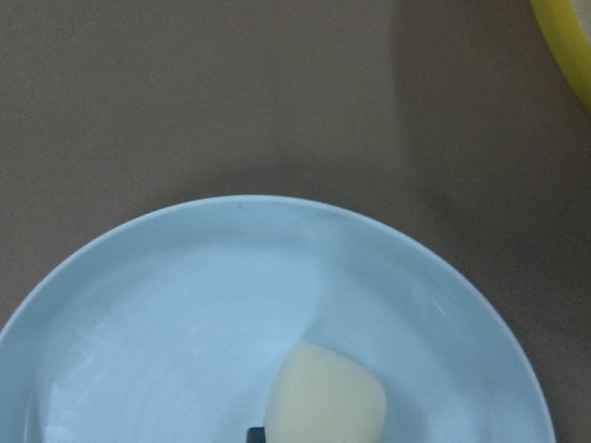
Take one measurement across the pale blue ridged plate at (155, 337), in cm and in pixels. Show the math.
Real size ≈ 14.7 cm
Edges: (10, 319), (501, 319)
Size in pixels = 501 − 10 = 491 px
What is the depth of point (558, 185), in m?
0.16
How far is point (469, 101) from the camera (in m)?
0.16
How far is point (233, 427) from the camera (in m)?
0.17
